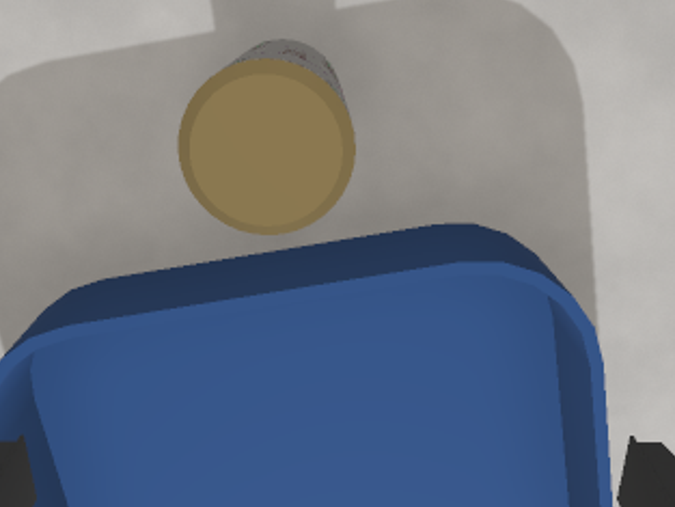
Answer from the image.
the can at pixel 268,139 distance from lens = 22.7 centimetres
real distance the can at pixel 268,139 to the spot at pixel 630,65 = 20.6 centimetres
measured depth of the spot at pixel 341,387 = 39.8 centimetres
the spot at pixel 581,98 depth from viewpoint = 35.9 centimetres
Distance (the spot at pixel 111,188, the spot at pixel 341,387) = 15.1 centimetres
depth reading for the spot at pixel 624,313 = 39.3 centimetres
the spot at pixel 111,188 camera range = 36.6 centimetres
